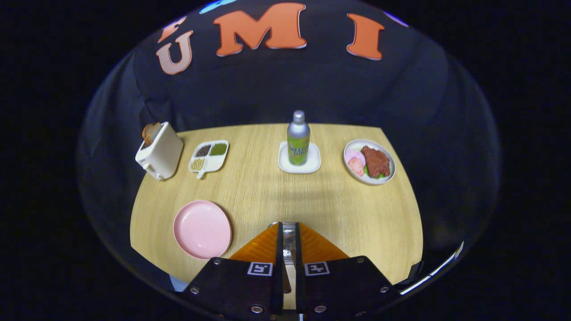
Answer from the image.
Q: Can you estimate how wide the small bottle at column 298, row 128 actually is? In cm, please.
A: Somewhere near 5.6 cm.
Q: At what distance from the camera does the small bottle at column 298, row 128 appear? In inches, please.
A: About 13.6 in.
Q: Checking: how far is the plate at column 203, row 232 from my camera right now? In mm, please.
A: I'd say 325 mm.
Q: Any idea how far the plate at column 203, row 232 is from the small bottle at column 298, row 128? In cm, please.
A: Somewhere around 42.1 cm.
